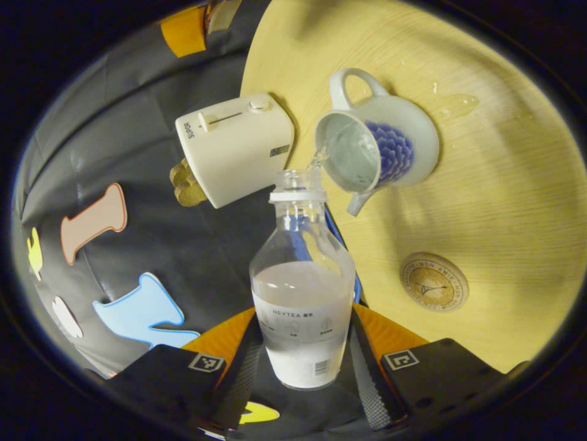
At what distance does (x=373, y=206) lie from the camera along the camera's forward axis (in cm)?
24.2

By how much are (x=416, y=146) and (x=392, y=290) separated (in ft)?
0.90

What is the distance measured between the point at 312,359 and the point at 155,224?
45.7cm

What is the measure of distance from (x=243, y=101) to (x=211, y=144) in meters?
0.11

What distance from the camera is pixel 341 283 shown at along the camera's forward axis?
0.312ft

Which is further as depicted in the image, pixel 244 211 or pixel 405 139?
pixel 244 211

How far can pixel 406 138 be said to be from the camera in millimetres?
114

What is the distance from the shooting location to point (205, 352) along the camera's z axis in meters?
0.07

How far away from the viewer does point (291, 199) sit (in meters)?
0.10

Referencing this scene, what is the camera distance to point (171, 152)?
0.39 meters

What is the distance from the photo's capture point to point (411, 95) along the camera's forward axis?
0.11m

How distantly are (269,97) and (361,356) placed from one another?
0.40 m

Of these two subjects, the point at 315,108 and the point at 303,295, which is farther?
the point at 315,108

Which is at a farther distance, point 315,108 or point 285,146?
point 285,146

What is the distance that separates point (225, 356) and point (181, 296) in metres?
0.40

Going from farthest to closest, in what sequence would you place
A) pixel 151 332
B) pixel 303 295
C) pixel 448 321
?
1. pixel 151 332
2. pixel 448 321
3. pixel 303 295

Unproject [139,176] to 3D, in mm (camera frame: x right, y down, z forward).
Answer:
(-374, -124, 354)

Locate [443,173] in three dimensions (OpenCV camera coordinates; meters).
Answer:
(0.135, -0.051, 0.134)

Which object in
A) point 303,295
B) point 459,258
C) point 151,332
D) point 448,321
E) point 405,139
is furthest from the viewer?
point 151,332

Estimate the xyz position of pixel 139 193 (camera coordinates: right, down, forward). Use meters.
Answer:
(-0.381, -0.078, 0.366)

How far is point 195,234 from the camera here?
410 mm

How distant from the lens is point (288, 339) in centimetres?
9.3

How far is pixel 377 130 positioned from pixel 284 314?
0.14m
